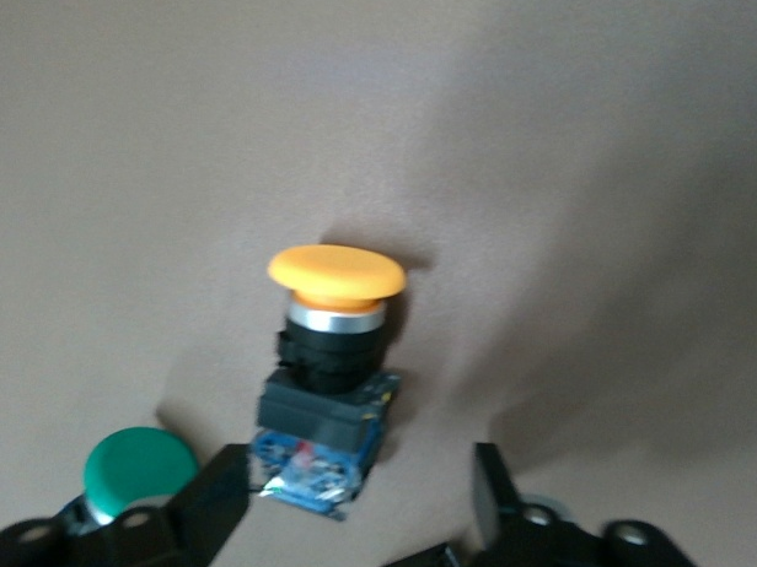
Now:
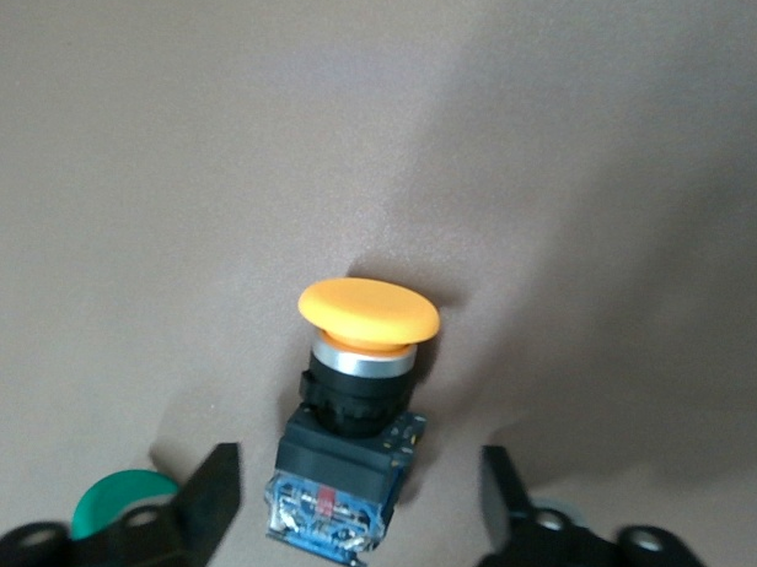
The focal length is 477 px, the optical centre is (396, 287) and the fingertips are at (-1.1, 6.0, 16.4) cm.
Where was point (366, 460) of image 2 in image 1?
[340, 413]
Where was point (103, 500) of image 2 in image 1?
[114, 450]
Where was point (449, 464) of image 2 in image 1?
[427, 424]
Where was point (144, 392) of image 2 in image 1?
[150, 352]
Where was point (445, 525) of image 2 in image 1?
[422, 483]
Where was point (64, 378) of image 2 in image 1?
[72, 341]
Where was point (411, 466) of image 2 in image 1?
[386, 422]
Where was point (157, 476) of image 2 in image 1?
[164, 434]
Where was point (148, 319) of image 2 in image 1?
[150, 281]
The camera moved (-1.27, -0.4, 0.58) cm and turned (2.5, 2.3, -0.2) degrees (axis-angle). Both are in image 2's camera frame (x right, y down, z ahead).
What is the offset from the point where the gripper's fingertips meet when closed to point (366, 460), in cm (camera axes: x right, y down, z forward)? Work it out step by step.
Same point in image 1: (340, 413)
Lens distortion: small
Corrected for the turn = (340, 413) rotated by (-2.5, -2.3, 0.2) degrees = (319, 436)
Disparity in x = 319 - 366 = -47 px
Pixels from centre = 319 - 396 = -77 px
Depth = (focal length * move right - pixels from centre * move ahead) / disparity = (477 * (-1.27) - (-77) * 0.58) / (-47) = (-605.79 - (-44.66)) / (-47) = -561.13 / (-47) = 11.9 cm
Right of the camera = (x - centre x) * depth / focal length = (366 - 396) * 11.9 / 477 = -0.7 cm
Down from the camera = (y - centre y) * depth / focal length = (460 - 287) * 11.9 / 477 = 4.3 cm
Offset = (right, down, depth) - fingertips = (-0.7, 4.3, 11.9) - (-1.1, 6.0, 16.4) = (0.4, -1.7, -4.5) cm
Would closing now pinch that exact spot? no
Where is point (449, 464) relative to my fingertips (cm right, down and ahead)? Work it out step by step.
Same point in image 1: (427, 424)
Lens distortion: small
Corrected for the turn = (427, 424) rotated by (-2.5, -2.3, 0.2) degrees = (408, 447)
Disparity in x = 408 - 449 = -41 px
Pixels from centre = 408 - 396 = 12 px
Depth = (focal length * move right - pixels from centre * move ahead) / disparity = (477 * (-1.27) - 12 * 0.58) / (-41) = (-605.79 - 6.96) / (-41) = -612.75 / (-41) = 14.9 cm
Right of the camera = (x - centre x) * depth / focal length = (449 - 396) * 14.9 / 477 = 1.7 cm
Down from the camera = (y - centre y) * depth / focal length = (464 - 287) * 14.9 / 477 = 5.5 cm
Offset = (right, down, depth) - fingertips = (1.7, 5.5, 14.9) - (-1.1, 6.0, 16.4) = (2.8, -0.5, -1.5) cm
Would closing now pinch that exact spot? maybe
